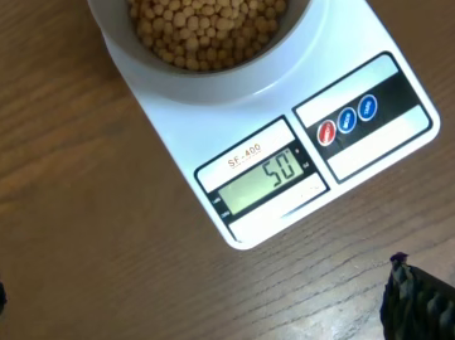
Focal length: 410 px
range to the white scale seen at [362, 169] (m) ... 0.25
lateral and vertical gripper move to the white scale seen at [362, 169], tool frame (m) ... 0.10 right and 0.05 down
